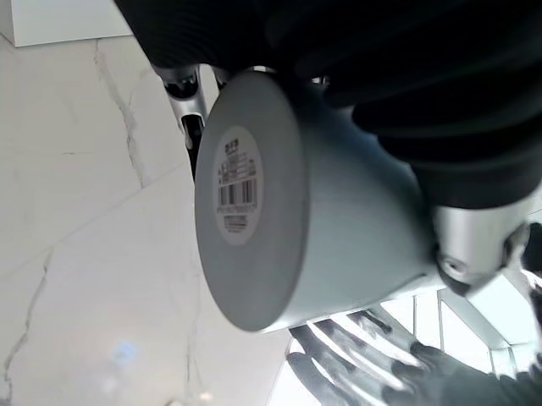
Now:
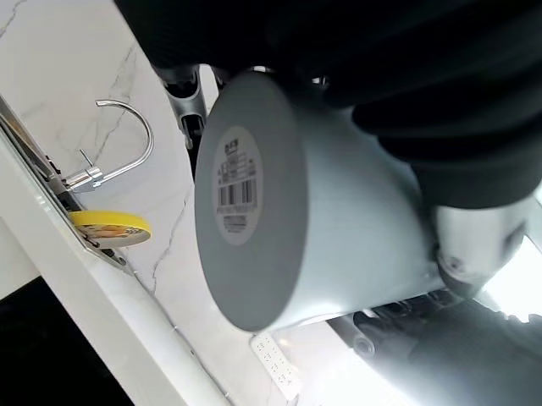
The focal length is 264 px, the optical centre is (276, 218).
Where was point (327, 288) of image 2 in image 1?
moved
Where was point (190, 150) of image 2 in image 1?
on the gripper
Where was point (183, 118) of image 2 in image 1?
on the gripper
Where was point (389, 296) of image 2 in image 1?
on the gripper
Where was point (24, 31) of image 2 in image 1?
out of view
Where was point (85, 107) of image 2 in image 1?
out of view
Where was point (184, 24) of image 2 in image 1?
on the gripper
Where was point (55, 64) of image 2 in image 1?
out of view
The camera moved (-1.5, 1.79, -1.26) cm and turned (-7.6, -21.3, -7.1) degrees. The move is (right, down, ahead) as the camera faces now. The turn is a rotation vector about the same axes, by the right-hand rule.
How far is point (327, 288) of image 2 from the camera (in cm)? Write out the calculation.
Same point in image 1: it moved, so can't triangulate
Estimated depth ≈ 6.7 cm
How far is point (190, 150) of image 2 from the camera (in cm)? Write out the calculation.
Same point in image 1: it moves with the camera, so can't triangulate
Estimated depth ≈ 13.1 cm
